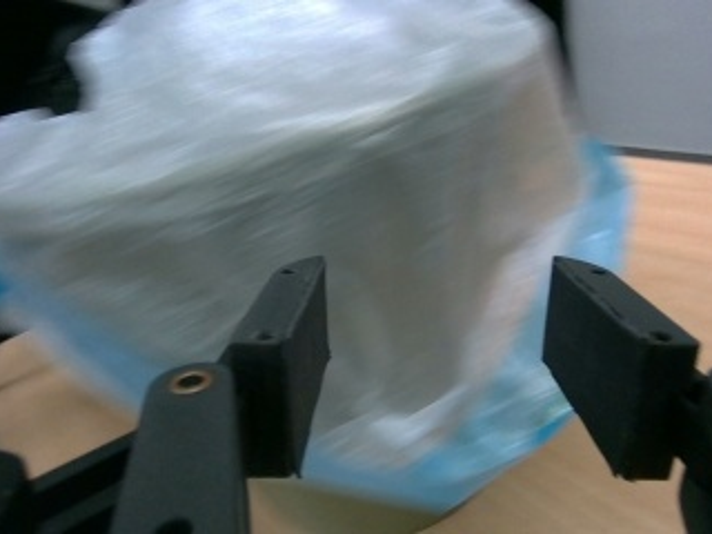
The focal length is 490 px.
- Guess how far the surface at (708, 363) is from the lens.
a: 976 mm
b: 256 mm
c: 625 mm
d: 400 mm
- b
- From where this photo was taken, how far away is the surface at (604, 308)?
a: 30 mm
b: 48 mm
c: 77 mm
- c
- Along the optical axis, what's the offset from the surface at (314, 350) to the surface at (635, 23)?
a: 1416 mm
b: 835 mm
- a
- So how far away from us is the surface at (568, 78) in this picture?
a: 557 mm
b: 1777 mm
c: 995 mm
d: 3175 mm
- b
- Find the depth of the surface at (637, 165).
a: 475 mm
b: 1014 mm
- a
- Give the depth of the surface at (635, 208) relative to the camera.
a: 626 mm
b: 175 mm
c: 268 mm
d: 409 mm
- d
